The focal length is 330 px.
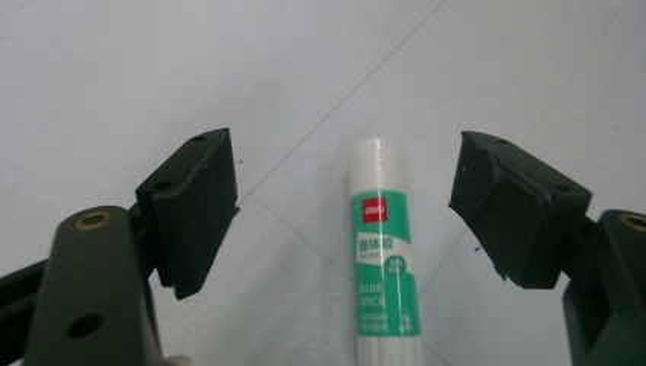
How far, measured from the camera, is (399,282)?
12.6cm

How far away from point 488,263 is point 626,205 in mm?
81

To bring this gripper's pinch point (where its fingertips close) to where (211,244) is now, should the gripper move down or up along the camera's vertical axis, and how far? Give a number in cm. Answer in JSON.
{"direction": "down", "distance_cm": 2.2}

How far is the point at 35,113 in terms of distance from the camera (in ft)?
0.594

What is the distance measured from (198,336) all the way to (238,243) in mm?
42

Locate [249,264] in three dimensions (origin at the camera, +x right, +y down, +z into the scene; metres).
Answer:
(-0.034, 0.037, 0.153)

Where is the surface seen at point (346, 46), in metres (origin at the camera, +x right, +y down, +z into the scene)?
(0.014, -0.083, 0.200)

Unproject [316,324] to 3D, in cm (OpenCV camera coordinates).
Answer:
(-0.3, 6.1, 14.4)

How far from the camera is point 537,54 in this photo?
0.200 m

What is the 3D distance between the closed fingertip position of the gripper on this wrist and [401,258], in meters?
0.048

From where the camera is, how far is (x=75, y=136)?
6.93 inches

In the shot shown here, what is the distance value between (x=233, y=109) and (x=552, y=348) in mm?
190

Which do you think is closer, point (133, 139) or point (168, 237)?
point (168, 237)

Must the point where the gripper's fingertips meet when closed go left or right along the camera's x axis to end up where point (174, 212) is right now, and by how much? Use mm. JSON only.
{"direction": "left", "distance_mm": 38}

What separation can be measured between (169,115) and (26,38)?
0.358 ft

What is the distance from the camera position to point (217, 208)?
9.4 cm

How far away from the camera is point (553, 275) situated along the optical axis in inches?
3.11

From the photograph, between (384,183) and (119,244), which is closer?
(119,244)

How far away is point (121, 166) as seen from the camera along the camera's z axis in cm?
17.0

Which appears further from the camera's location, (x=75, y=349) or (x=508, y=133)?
(x=508, y=133)

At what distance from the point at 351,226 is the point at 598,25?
0.687 ft

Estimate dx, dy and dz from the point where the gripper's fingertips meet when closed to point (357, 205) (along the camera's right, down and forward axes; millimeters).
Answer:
(10, 14, 36)

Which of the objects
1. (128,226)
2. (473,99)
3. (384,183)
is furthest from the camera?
(473,99)

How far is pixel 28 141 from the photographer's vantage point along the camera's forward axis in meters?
0.175

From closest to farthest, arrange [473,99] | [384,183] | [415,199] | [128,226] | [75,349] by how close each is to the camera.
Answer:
[75,349] < [128,226] < [384,183] < [415,199] < [473,99]

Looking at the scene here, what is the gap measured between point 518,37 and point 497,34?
0.043ft

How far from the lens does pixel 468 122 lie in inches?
7.13
